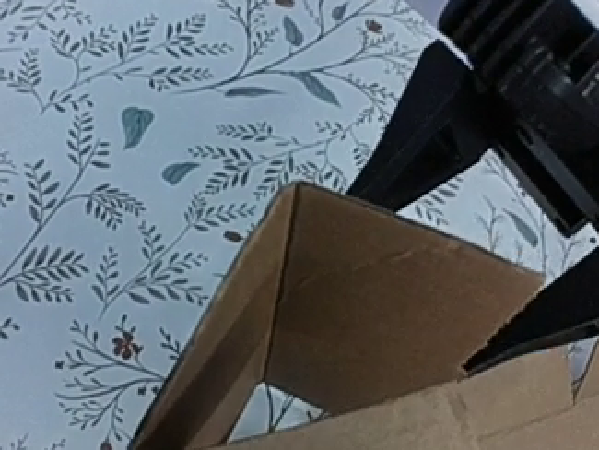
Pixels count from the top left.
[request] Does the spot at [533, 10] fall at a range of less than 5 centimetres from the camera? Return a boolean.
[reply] false
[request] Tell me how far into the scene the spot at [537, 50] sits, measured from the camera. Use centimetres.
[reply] 11.4 centimetres
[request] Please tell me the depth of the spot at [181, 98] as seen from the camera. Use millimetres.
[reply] 371 millimetres
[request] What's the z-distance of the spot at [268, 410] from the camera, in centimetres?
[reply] 29.2 centimetres
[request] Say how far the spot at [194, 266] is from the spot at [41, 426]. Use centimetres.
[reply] 11.2 centimetres
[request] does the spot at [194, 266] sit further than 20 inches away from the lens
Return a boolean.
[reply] false
